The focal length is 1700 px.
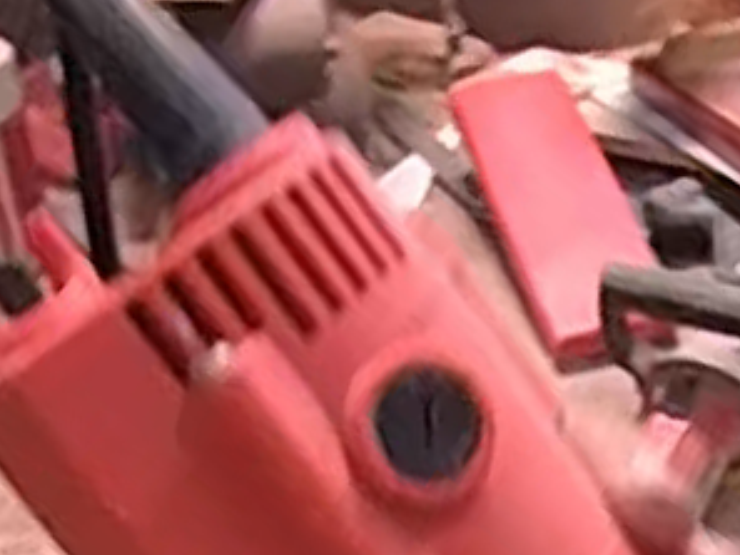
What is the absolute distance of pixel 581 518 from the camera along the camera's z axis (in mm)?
256

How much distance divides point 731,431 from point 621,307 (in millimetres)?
100

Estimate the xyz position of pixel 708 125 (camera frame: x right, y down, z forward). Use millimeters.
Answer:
(262, -118, 1306)

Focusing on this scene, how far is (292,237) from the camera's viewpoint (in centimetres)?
24.7

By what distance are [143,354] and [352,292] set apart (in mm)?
31

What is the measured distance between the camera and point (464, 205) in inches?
53.74

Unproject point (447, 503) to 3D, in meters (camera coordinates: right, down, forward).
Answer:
(0.011, 0.032, 0.243)

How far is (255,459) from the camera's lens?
238 mm

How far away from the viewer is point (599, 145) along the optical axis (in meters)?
1.327

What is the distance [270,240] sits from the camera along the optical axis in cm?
24.5

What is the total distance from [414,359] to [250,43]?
0.893m

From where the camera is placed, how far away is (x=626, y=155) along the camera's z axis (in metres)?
1.317

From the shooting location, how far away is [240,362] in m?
0.236

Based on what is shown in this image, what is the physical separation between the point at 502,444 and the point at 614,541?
27 mm

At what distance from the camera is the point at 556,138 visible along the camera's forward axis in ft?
4.428

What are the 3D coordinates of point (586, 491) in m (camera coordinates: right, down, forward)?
(0.034, 0.033, 0.261)

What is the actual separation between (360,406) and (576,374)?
0.945m
